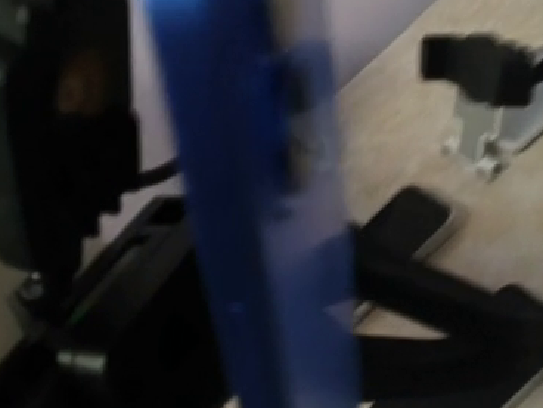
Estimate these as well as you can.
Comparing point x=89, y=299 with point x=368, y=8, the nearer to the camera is point x=89, y=299.
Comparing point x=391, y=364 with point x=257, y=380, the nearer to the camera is point x=257, y=380.
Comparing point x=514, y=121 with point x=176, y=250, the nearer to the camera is point x=176, y=250.
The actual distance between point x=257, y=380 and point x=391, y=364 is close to 2.9 in.
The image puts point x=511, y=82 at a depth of 13.5 in.
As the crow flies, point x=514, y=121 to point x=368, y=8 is 12.5 in.
